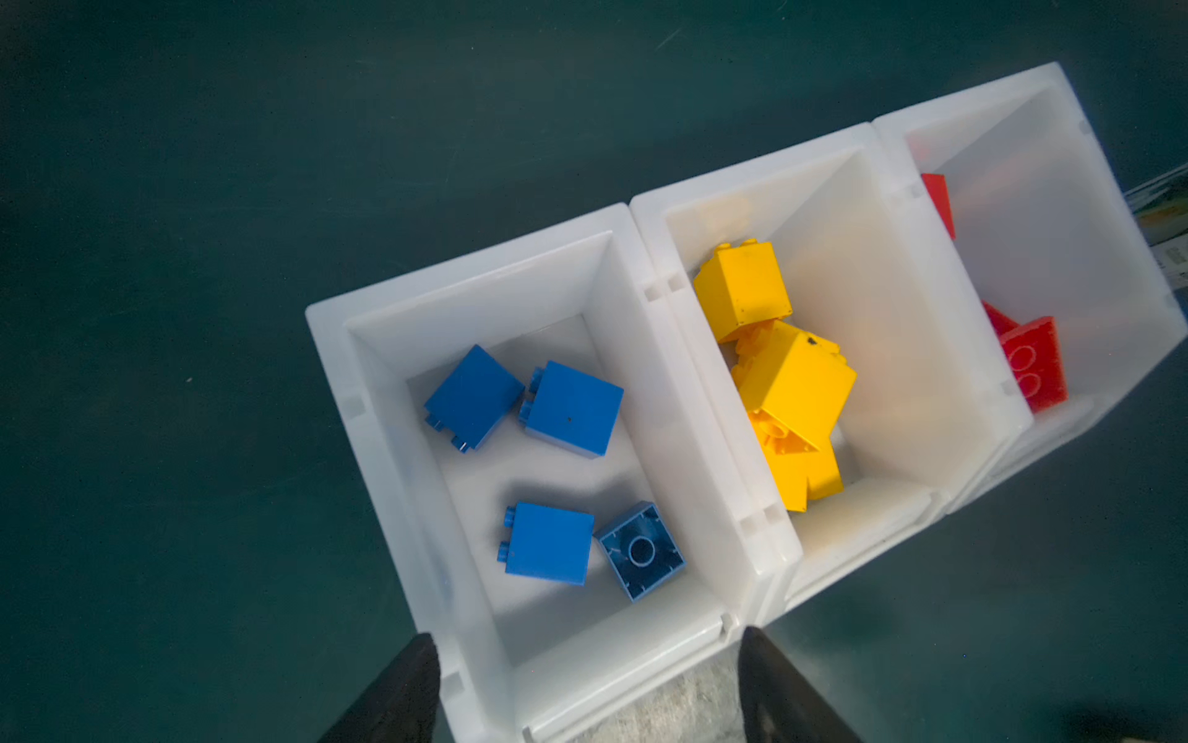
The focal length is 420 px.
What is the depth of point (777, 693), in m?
0.072
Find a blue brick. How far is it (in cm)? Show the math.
Location: (480, 391)
Endpoints: (449, 428), (501, 367)
Apparent span = √((501 - 449)² + (428 - 367)²) = 80 px
Real span ≈ 3.7 cm
Depth = focal length × real span / apparent span = 420 × 3.7 / 80 = 19.4 cm
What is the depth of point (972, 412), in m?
0.174
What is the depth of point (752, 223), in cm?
21.7
